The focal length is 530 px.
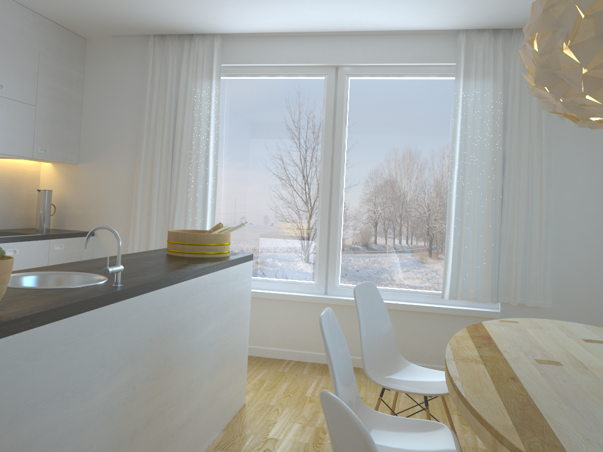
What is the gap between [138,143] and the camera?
4608 millimetres

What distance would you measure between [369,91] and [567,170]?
1.65 meters

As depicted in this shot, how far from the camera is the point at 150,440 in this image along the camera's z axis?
2.16 metres

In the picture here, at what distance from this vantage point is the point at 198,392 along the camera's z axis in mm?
2642

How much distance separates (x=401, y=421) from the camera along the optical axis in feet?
6.83

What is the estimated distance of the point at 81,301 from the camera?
1635mm

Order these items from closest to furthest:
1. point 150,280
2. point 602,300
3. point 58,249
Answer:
point 150,280 → point 602,300 → point 58,249

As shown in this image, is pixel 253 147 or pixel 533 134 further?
pixel 253 147

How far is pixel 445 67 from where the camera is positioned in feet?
13.7

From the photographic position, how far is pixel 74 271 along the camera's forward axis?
2246 mm

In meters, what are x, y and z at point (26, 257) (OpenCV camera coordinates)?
(-2.04, 0.23, 3.95)

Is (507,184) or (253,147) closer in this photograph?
(507,184)

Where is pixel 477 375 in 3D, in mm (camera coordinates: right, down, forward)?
(599, 507, 1830)

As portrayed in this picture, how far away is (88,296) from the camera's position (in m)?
1.71

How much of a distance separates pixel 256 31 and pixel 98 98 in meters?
1.60

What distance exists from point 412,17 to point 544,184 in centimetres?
159

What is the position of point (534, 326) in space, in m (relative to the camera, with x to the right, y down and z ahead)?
(1.16, 0.50, 2.68)

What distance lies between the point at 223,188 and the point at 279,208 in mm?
537

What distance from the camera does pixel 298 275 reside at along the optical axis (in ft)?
14.8

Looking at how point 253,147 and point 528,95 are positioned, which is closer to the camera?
point 528,95

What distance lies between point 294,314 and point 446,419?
4.98 feet

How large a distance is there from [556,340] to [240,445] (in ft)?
5.45

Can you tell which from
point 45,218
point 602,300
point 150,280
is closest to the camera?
point 150,280
